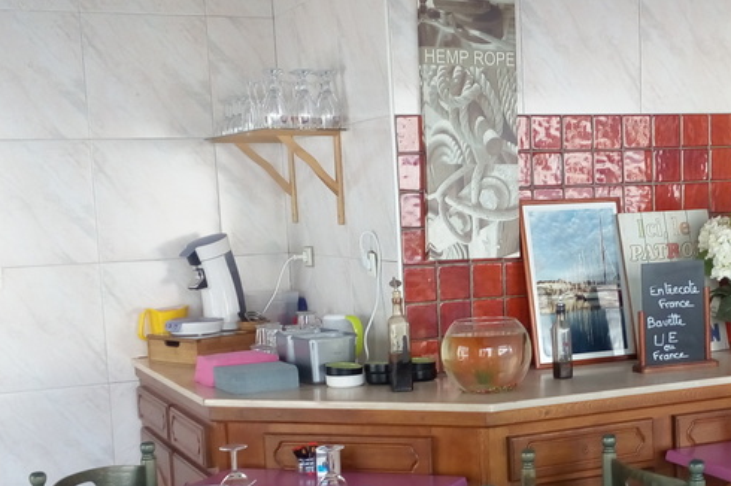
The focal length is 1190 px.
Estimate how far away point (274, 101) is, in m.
3.67
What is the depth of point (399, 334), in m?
3.41
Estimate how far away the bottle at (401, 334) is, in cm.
344.4
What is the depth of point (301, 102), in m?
3.72
